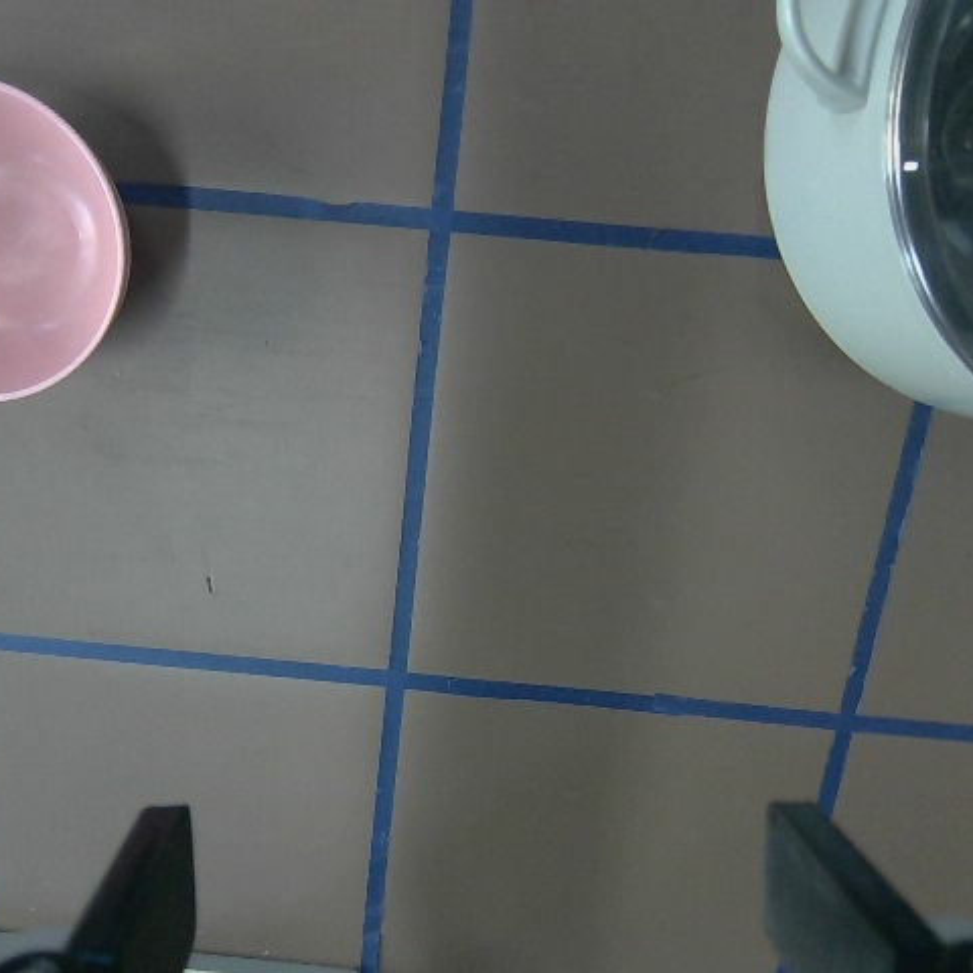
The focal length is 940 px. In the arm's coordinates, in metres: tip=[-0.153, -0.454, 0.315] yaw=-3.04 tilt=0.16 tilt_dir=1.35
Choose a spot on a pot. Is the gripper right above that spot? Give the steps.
Pot: at (907, 102)
Going straight down, the gripper lands at: (457, 442)
Gap right in the picture ≈ 0.143 m
Gap up in the picture ≈ 0.139 m
Picture right, in the arm's axes = (cos(yaw), sin(yaw)) = (cos(-3.04), sin(-3.04)) = (-0.995, -0.101)
Picture up, in the arm's axes = (-sin(yaw), cos(yaw)) = (0.101, -0.995)
Move = gap right · picture right + gap up · picture up = 0.143 · (-0.995, -0.101) + 0.139 · (0.101, -0.995) = (-0.128, -0.153) m
New position = tip + move = (-0.153, -0.454) + (-0.128, -0.153) = (-0.281, -0.607) m
Length of the move = √((-0.128)² + (-0.153)²) = 0.199 m
Lined up (within 0.02 m)? 0.199 ≥ 0.02, so no
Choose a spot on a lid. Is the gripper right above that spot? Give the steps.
Lid: at (947, 65)
Going straight down, the gripper lands at: (457, 442)
Gap right in the picture ≈ 0.161 m
Gap up in the picture ≈ 0.152 m
Picture right, in the arm's axes = (cos(yaw), sin(yaw)) = (cos(-3.04), sin(-3.04)) = (-0.995, -0.101)
Picture up, in the arm's axes = (-sin(yaw), cos(yaw)) = (0.101, -0.995)
Move = gap right · picture right + gap up · picture up = 0.161 · (-0.995, -0.101) + 0.152 · (0.101, -0.995) = (-0.145, -0.168) m
New position = tip + move = (-0.153, -0.454) + (-0.145, -0.168) = (-0.298, -0.622) m
Length of the move = √((-0.145)² + (-0.168)²) = 0.222 m
Lined up (within 0.02 m)? 0.222 ≥ 0.02, so no
